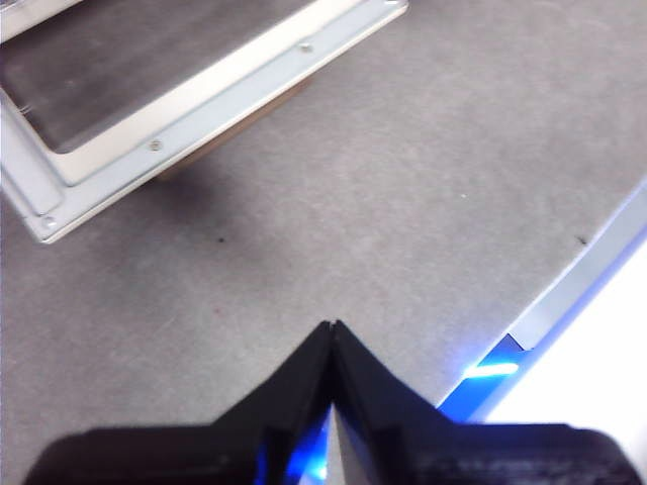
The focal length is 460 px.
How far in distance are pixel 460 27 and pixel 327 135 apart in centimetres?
15.6

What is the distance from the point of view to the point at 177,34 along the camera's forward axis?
352 mm

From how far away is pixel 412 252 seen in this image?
0.338 meters

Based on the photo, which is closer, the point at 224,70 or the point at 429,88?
the point at 224,70

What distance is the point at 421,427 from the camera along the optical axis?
0.188ft

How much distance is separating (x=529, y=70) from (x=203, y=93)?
27.1 centimetres

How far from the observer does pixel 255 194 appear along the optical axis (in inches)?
13.06

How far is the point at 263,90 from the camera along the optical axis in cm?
30.2

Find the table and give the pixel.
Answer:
(384, 192)

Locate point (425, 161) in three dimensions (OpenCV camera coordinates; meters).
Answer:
(0.073, -0.064, 0.357)

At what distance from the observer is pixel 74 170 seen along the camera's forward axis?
0.899ft

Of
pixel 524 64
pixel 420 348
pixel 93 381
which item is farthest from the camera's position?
pixel 524 64

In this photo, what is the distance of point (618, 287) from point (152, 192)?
358mm

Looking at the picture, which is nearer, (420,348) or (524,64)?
(420,348)

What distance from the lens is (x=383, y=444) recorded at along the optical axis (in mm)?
64

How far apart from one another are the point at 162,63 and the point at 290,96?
0.098 m

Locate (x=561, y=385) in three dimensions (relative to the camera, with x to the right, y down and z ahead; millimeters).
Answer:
(168, 104, 336)

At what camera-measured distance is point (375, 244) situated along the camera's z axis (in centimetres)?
33.6
